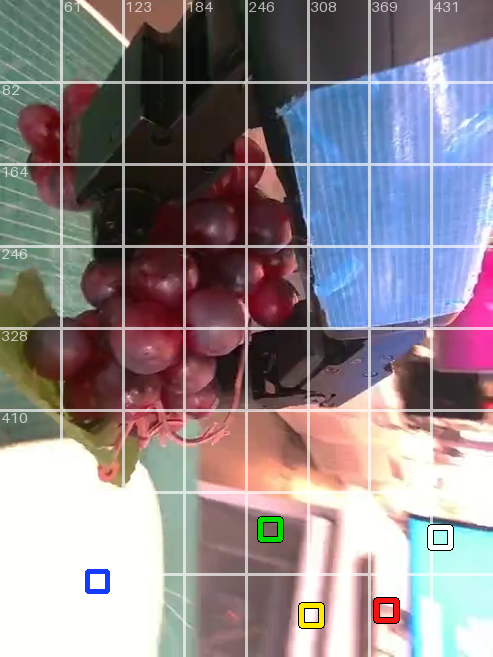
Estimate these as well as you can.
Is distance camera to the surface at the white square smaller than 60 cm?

no

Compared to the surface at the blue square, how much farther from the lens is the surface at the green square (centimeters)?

115.3 cm

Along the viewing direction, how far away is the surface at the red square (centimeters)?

117.7 cm

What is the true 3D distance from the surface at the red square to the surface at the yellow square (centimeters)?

27.7 cm

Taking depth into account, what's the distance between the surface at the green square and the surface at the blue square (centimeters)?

129.0 cm

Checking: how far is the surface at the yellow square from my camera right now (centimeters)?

106.1 cm

